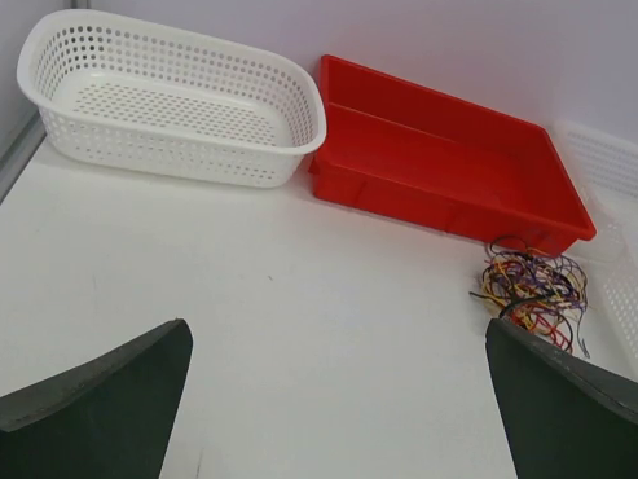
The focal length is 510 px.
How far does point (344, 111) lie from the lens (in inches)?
34.87

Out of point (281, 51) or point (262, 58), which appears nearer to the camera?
point (262, 58)

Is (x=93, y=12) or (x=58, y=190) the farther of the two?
(x=93, y=12)

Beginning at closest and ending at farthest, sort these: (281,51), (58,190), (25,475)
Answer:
1. (25,475)
2. (58,190)
3. (281,51)

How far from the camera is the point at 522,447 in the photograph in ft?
0.381

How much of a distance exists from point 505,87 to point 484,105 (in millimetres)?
46

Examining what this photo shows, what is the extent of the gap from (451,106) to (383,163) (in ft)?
0.610

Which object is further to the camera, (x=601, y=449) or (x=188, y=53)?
(x=188, y=53)

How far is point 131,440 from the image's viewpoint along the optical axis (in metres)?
0.108

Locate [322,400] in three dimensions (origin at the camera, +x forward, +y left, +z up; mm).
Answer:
(495, -4, -160)

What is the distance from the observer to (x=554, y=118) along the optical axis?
3.041ft

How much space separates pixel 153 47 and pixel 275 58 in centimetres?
17.1

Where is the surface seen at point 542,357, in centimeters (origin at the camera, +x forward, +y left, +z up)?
(10.6, -4.8, -2.6)

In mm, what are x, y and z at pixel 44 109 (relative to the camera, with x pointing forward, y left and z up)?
(547, 285, 135)

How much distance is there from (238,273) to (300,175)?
0.209 m

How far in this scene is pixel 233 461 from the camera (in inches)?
16.94

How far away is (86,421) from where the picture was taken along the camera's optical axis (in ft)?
0.295

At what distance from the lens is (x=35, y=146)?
0.620 m

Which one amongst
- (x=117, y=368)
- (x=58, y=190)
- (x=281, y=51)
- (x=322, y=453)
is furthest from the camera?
(x=281, y=51)

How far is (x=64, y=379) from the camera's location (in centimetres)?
9.8

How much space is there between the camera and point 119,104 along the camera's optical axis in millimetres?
710

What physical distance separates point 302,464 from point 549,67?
761mm

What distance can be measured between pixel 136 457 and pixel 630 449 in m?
0.096
